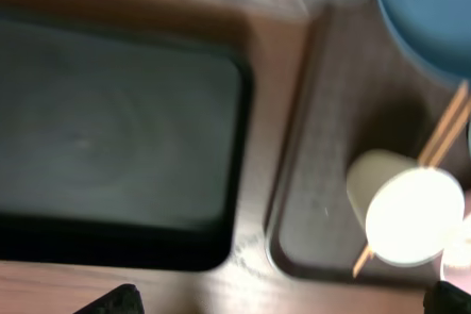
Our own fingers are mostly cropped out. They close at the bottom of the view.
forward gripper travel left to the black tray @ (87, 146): 7.8 inches.
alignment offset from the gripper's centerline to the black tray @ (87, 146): 6.3 inches left, 1.2 inches down.
